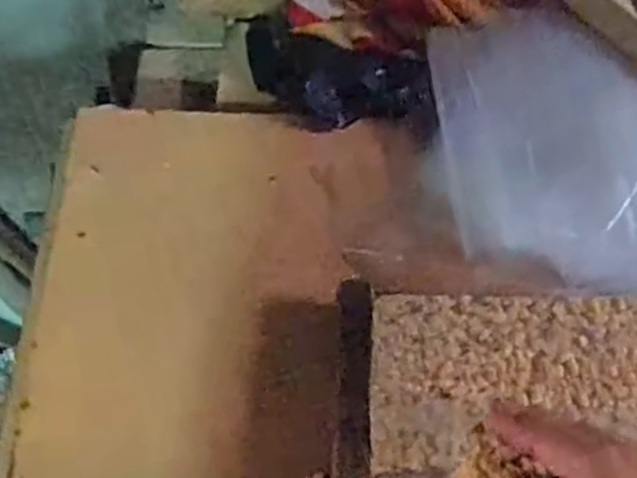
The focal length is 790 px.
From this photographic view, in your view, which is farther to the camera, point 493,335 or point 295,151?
point 295,151

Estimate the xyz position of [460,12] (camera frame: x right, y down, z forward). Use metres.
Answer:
(0.128, -0.203, 0.722)

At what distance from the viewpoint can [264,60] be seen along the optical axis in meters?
0.765

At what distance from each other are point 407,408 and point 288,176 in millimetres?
255

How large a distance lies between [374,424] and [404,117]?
0.989 ft

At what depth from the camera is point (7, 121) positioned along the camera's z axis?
3.567 ft

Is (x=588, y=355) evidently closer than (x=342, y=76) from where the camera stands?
Yes

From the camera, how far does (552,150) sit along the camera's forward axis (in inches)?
26.38

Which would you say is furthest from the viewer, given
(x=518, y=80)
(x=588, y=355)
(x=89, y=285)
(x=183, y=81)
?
(x=183, y=81)

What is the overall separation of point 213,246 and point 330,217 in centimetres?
9.7

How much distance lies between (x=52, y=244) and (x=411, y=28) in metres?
0.364

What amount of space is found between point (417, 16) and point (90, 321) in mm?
391

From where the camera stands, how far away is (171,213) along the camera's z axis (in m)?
0.657

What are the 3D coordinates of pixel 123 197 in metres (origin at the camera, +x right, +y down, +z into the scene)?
(-0.155, -0.032, 0.660)

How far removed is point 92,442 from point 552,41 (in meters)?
0.496

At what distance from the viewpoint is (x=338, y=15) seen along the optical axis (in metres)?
0.744

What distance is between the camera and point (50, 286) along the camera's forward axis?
0.609 metres

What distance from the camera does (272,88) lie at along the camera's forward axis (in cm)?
74.0

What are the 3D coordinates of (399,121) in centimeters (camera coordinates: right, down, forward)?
(7.1, -10.2, 69.8)

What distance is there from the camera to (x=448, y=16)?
72.5cm

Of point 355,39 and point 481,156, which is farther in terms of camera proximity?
point 355,39

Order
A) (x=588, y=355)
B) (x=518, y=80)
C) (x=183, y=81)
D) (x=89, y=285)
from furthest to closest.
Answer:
(x=183, y=81)
(x=518, y=80)
(x=89, y=285)
(x=588, y=355)

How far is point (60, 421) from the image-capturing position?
1.830 ft
